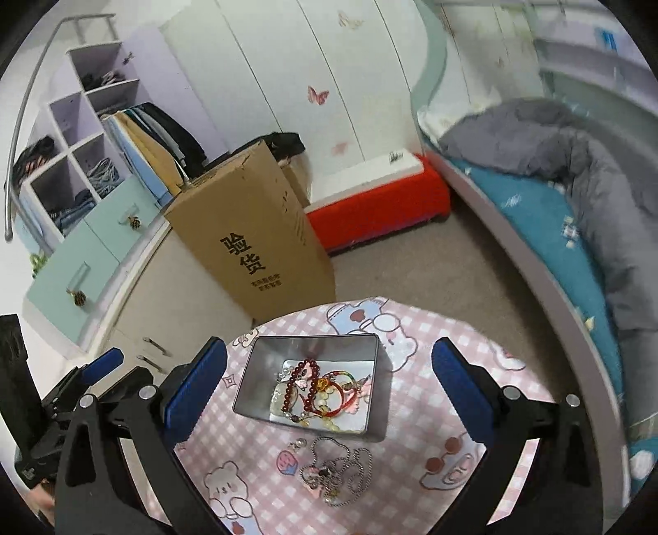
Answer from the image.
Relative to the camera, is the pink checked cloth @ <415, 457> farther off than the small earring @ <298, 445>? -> No
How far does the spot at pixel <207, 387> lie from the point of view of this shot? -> That's 0.087 m.
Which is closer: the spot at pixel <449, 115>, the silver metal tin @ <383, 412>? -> The silver metal tin @ <383, 412>.
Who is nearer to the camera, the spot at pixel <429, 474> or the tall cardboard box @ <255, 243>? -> Pretty sure it's the spot at pixel <429, 474>.
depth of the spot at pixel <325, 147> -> 1.416 m or so.
